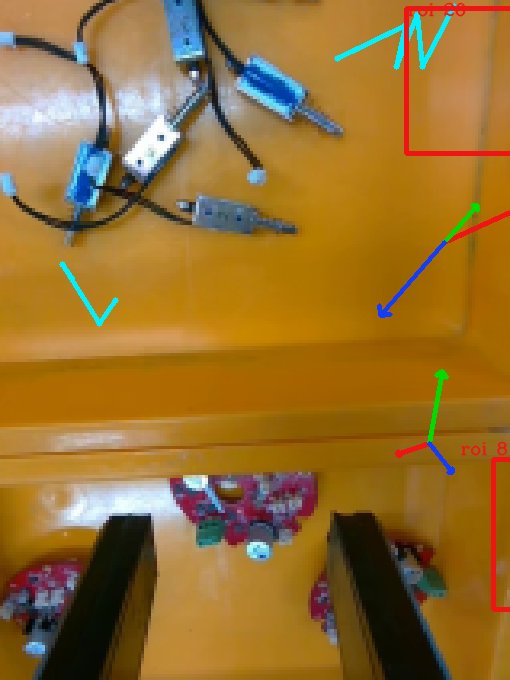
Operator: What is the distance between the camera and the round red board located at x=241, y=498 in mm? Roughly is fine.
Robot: 266
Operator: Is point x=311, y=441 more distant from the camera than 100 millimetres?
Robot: yes
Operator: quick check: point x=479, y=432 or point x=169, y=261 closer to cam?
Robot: point x=479, y=432
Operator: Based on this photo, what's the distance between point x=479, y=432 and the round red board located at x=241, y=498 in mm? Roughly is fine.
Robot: 146
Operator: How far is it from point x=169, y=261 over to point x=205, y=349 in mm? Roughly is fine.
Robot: 54
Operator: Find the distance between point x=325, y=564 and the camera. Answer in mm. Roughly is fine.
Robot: 292
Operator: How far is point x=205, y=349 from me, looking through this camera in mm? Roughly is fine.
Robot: 240
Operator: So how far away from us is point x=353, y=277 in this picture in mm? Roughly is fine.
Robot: 228
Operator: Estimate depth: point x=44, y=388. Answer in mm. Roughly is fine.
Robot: 212
